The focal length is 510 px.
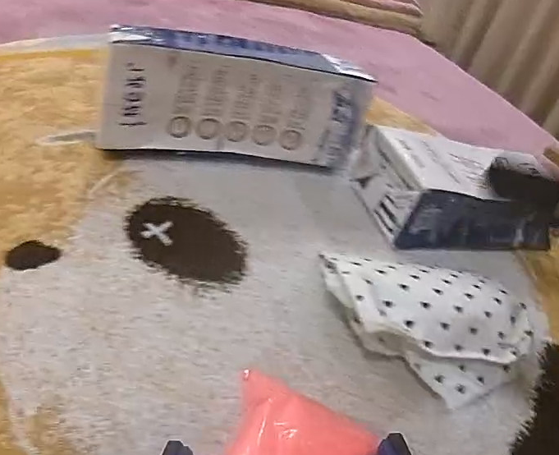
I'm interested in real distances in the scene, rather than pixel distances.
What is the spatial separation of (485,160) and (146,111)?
0.186 metres

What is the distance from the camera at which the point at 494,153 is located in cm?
29.4

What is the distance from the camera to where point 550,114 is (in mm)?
1921

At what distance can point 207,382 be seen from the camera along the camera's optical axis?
155 mm

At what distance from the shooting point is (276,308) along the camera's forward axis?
18.9 cm

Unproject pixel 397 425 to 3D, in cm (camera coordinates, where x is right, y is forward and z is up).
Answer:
(4.1, 16.1, -6.7)

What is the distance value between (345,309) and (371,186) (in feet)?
0.276

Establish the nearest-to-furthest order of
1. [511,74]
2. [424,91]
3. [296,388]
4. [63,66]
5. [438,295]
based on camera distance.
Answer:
[296,388]
[438,295]
[63,66]
[424,91]
[511,74]

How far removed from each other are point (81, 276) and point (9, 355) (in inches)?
1.66

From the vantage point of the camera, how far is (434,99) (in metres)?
1.198

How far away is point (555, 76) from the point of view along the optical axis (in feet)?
6.197

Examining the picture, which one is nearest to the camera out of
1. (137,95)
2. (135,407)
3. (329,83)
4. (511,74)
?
(135,407)

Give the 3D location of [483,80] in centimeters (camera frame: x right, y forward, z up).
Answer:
(95.7, 223.5, 74.4)

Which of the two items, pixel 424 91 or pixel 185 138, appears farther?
pixel 424 91

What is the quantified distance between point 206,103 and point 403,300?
0.127 meters

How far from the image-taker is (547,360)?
21.0cm

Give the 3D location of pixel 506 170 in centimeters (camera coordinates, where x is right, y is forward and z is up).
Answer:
(8.1, 17.0, 2.3)

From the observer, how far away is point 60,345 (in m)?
0.150

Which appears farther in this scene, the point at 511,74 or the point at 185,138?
the point at 511,74

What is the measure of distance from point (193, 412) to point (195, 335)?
3.0 cm

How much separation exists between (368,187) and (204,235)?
93 millimetres

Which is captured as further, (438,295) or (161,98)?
(161,98)

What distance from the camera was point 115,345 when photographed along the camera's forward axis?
0.156 m
